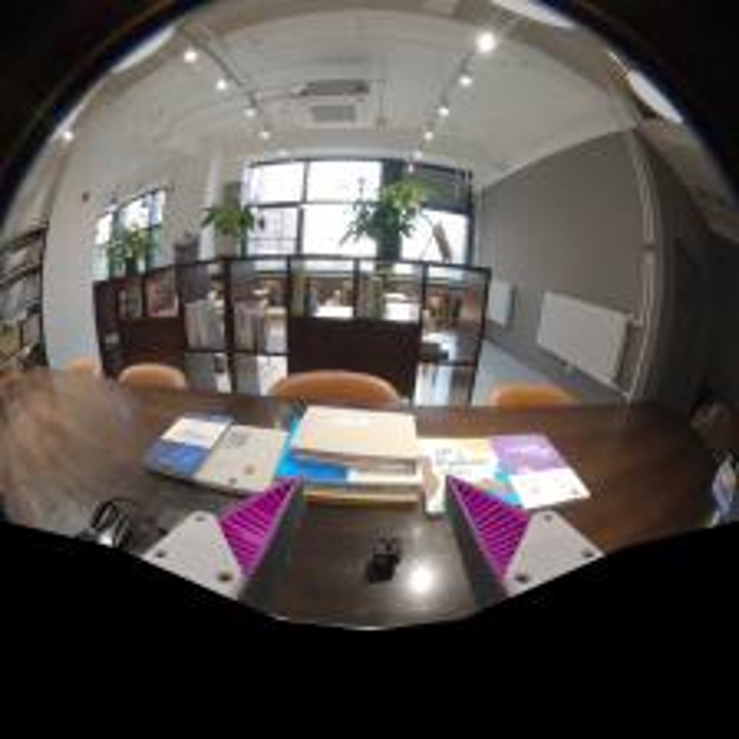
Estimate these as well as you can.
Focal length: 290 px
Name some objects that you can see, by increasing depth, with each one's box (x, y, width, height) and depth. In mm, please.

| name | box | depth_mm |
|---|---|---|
| small black object | [373, 538, 29, 36] | 344 |
| blue and white book | [274, 419, 148, 76] | 484 |
| light gray book | [290, 406, 129, 66] | 552 |
| light gray book | [195, 426, 92, 69] | 553 |
| blue and white book | [142, 412, 92, 66] | 554 |
| purple book | [488, 435, 103, 76] | 556 |
| orange chair | [119, 363, 69, 26] | 925 |
| orange chair | [267, 370, 135, 32] | 948 |
| orange chair | [488, 386, 89, 20] | 955 |
| green potted plant | [340, 178, 95, 69] | 1473 |
| dark wooden bookshelf | [92, 254, 396, 152] | 1622 |
| green potted plant | [201, 195, 66, 59] | 1666 |
| white radiator | [538, 294, 92, 92] | 2321 |
| white radiator | [485, 280, 26, 47] | 4666 |

